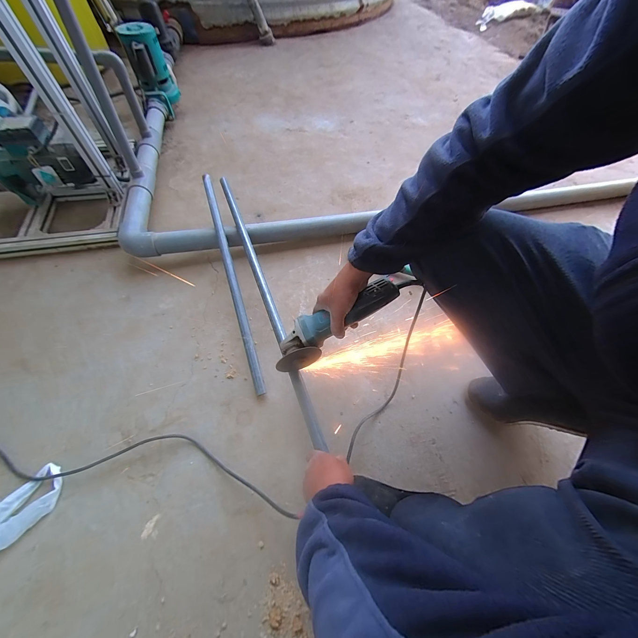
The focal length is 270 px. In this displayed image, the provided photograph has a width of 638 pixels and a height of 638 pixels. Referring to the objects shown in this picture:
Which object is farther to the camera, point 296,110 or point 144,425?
point 296,110

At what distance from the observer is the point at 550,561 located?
162mm

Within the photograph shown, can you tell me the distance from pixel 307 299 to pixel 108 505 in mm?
625

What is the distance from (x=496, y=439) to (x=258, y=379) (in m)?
0.576

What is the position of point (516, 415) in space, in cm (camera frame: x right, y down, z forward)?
(45.0, 22.0, 61.3)

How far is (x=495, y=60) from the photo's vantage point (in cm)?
185.3

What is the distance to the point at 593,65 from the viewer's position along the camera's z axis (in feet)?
0.720

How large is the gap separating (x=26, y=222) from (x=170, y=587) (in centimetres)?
108.8

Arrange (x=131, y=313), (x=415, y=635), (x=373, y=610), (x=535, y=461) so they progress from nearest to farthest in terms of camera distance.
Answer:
(x=415, y=635) < (x=373, y=610) < (x=535, y=461) < (x=131, y=313)

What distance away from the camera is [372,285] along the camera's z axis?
517 mm

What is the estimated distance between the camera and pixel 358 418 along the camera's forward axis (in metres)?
0.636

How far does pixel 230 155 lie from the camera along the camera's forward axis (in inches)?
44.75

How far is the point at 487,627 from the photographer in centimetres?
13.9

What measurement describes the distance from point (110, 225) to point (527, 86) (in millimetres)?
1049

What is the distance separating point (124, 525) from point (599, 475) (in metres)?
0.708

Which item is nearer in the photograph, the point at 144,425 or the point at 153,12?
the point at 144,425

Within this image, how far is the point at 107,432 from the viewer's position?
596mm

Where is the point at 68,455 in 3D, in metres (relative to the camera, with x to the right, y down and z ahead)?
(-0.524, 0.287, 0.563)

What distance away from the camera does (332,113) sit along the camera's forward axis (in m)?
1.344

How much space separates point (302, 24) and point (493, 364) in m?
2.384

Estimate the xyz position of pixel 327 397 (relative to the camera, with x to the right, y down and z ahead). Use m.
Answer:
(0.021, 0.193, 0.657)

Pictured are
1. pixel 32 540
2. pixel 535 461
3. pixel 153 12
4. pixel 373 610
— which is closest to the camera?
pixel 373 610
